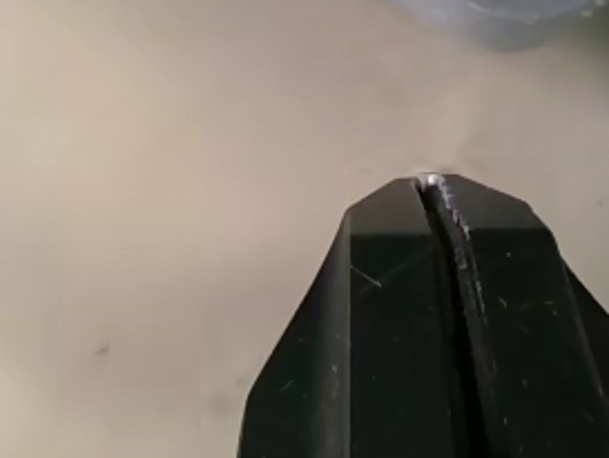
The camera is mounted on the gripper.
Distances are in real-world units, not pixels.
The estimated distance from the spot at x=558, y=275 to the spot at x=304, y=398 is 24 millimeters.
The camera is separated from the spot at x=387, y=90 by 116 millimeters.
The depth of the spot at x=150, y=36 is 119 millimeters.
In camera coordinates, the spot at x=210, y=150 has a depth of 117 millimeters.
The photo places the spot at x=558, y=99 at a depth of 114 millimeters.
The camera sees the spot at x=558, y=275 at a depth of 73 millimeters.
